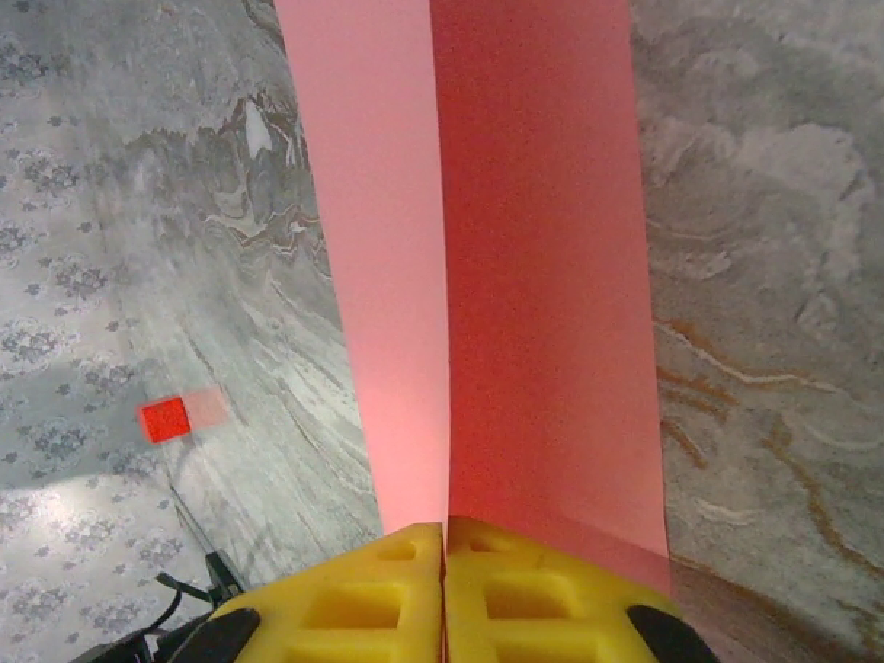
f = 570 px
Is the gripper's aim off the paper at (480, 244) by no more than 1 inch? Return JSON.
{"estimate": false}
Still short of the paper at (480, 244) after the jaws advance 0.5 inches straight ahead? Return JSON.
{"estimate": true}
